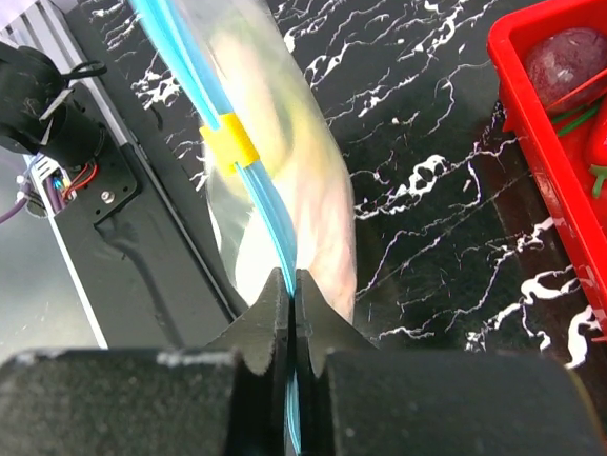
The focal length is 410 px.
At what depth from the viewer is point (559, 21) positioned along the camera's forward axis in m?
0.30

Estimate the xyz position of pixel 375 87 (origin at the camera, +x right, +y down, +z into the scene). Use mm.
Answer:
(71, -139, 407)

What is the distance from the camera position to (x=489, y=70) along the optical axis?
37.9cm

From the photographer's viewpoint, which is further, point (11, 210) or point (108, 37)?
point (108, 37)

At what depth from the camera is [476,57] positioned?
0.39 m

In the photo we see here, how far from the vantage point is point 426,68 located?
397 millimetres

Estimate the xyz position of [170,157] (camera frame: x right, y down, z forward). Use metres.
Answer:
(-0.148, -0.078, 0.455)

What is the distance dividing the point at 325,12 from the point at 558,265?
34.4cm

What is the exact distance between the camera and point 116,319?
0.41m

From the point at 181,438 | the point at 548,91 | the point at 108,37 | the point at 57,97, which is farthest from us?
the point at 108,37

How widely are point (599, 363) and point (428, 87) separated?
0.27 metres

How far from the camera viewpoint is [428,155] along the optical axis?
0.37m

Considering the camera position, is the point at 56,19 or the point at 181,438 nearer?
the point at 181,438

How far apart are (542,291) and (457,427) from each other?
1.098 ft

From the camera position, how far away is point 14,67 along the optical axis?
0.34m

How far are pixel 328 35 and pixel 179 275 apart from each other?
11.70 inches

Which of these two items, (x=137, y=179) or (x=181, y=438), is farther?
(x=137, y=179)

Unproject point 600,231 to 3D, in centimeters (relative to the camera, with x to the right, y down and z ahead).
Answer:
(17.7, 0.2, 24.7)

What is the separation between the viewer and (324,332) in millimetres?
88

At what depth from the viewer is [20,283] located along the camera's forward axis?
46.0 centimetres

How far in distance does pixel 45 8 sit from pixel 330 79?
482 mm

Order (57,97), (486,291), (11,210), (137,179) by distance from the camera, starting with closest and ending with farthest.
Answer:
(486,291) < (57,97) < (137,179) < (11,210)

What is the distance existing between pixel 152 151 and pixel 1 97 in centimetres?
15.0
